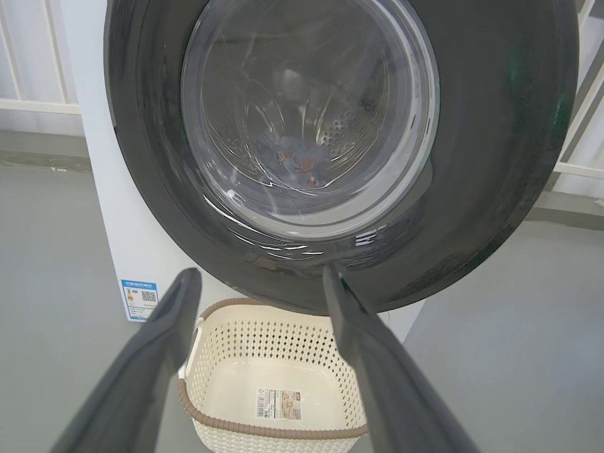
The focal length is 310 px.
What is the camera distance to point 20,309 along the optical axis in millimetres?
565

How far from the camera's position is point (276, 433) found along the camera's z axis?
341 millimetres

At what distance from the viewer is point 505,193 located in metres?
0.274

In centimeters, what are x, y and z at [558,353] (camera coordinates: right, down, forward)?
(57.1, 28.5, 72.2)

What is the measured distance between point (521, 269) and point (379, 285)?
896mm

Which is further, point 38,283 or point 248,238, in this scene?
point 38,283

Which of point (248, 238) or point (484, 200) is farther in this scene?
point (248, 238)

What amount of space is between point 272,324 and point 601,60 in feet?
4.897

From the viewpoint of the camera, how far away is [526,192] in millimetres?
268

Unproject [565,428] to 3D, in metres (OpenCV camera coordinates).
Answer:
(0.467, 0.357, 0.565)

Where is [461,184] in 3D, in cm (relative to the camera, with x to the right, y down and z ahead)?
(14.3, -3.8, 28.9)

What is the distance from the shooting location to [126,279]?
52.9 centimetres

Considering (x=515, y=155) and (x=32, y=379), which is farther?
(x=32, y=379)

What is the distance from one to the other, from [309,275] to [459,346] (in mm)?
490

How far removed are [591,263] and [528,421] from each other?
848 mm

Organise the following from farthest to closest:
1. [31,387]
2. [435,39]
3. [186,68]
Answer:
[31,387]
[186,68]
[435,39]

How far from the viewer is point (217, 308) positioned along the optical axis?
511 mm

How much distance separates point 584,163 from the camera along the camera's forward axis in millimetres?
1381

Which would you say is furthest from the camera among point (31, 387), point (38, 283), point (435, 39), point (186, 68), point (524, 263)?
point (524, 263)

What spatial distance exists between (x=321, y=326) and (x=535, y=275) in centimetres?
81.7

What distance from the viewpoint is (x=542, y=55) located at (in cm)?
22.4

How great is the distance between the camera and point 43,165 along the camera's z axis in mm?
976

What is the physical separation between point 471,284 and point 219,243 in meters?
0.769
